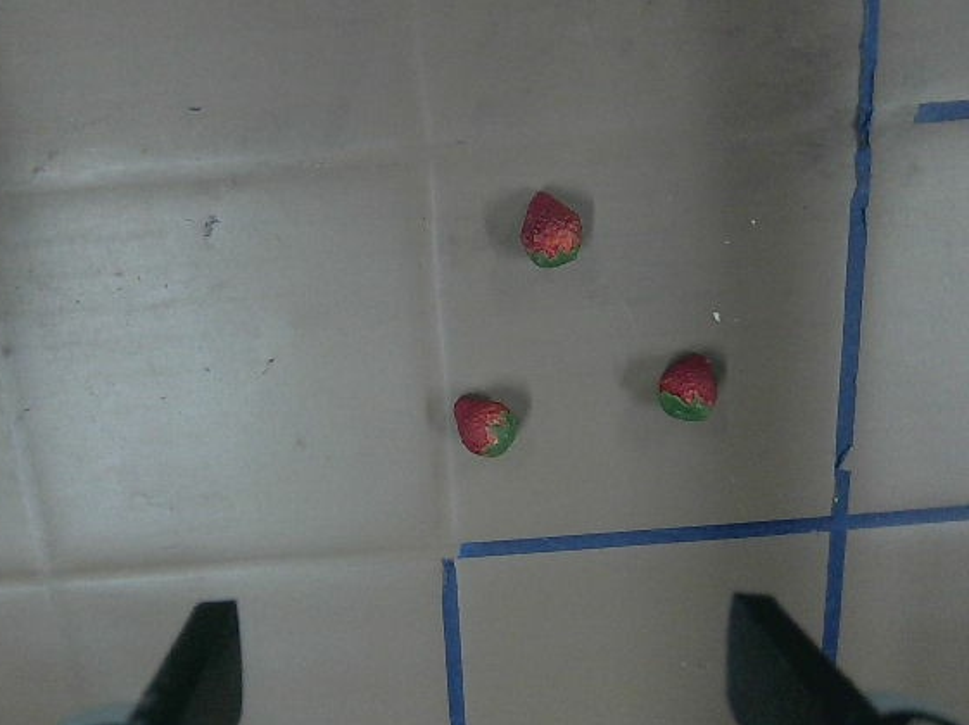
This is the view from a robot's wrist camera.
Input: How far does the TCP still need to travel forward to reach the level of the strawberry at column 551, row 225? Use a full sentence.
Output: To be level with the strawberry at column 551, row 225, the gripper must still advance 10 in.
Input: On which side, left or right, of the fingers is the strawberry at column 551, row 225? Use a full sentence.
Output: With respect to the fingers, the strawberry at column 551, row 225 is located on the right.
